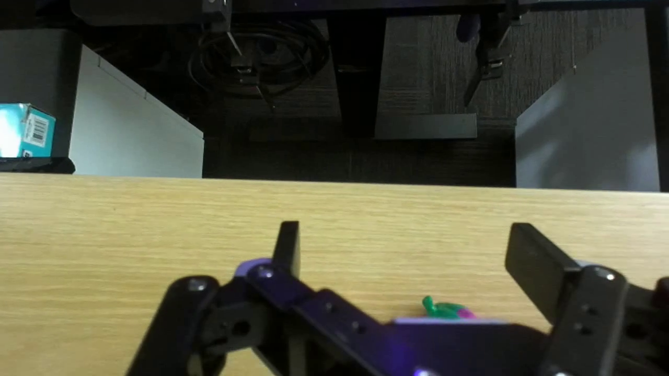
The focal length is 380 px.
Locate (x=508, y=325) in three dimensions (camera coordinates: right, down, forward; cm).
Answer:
(4.4, 3.4, 9.6)

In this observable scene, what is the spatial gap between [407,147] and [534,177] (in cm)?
32.4

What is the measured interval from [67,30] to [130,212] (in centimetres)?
52.3

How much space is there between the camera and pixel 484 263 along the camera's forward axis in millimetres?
257

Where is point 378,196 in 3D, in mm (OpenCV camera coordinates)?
(31, 4, 266)

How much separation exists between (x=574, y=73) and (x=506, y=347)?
0.81 meters

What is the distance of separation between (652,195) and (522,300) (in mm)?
111

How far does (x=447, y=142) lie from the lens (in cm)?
105.2

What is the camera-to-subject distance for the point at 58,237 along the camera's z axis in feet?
0.91

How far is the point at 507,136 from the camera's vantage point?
41.17 inches

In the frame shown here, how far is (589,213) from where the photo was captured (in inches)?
10.05

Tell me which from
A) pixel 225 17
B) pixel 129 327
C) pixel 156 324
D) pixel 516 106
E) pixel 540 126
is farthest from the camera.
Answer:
pixel 516 106

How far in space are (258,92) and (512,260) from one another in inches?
18.51

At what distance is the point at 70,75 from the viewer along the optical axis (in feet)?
2.01

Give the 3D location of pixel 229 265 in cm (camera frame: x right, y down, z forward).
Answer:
(-7.3, 5.3, 26.8)

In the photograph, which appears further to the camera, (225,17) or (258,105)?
(258,105)

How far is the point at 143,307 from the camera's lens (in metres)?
0.27

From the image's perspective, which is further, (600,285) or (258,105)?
(258,105)

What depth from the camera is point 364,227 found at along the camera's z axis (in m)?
0.27

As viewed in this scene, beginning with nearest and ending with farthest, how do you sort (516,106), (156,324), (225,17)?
(156,324) → (225,17) → (516,106)

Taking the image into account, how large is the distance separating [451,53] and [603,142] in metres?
0.58

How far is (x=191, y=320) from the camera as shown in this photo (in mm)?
93

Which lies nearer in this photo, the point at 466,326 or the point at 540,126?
the point at 466,326
